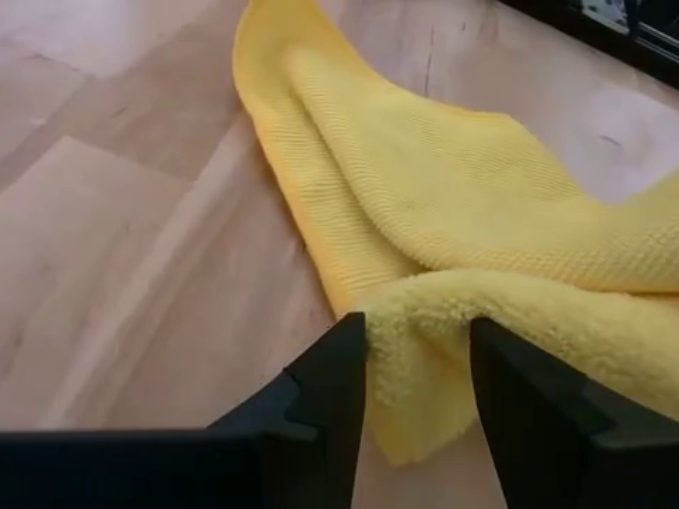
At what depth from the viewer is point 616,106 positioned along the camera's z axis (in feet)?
1.09

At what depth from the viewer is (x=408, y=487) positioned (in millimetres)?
121

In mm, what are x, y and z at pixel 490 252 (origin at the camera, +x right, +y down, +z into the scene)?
(50, -1, 147)

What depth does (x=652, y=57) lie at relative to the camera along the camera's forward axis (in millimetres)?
398

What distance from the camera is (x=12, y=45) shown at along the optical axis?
0.18 metres

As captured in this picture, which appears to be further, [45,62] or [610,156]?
[610,156]

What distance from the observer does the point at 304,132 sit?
18.7 centimetres

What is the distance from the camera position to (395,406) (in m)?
0.12

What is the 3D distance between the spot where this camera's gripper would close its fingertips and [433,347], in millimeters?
12

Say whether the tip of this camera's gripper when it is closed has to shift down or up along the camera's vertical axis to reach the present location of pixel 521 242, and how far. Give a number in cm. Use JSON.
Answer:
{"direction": "up", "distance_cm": 2.3}

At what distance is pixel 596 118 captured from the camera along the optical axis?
307 mm

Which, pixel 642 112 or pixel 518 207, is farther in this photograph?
pixel 642 112

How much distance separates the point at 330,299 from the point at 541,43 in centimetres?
33.4

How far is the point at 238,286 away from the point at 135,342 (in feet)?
0.11

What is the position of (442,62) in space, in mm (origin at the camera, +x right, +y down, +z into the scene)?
(65, -121, 284)

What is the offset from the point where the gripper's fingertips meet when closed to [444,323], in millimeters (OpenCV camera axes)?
(6, -2, 4)

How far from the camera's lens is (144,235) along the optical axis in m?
0.15

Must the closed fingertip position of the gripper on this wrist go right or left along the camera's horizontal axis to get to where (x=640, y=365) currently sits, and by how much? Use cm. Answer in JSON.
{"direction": "right", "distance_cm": 5.1}

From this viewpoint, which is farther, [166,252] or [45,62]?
[45,62]

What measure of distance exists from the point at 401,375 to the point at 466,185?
9.8 cm

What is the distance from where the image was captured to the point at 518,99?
0.29 meters

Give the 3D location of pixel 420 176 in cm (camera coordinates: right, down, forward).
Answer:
(3.3, -3.1, 18.0)

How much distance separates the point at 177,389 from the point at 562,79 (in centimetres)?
33.8

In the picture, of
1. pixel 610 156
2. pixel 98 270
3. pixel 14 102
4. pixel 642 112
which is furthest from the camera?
pixel 642 112

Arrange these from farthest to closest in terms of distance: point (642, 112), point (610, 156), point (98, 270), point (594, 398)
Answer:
point (642, 112)
point (610, 156)
point (98, 270)
point (594, 398)

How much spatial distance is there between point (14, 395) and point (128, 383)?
23 mm
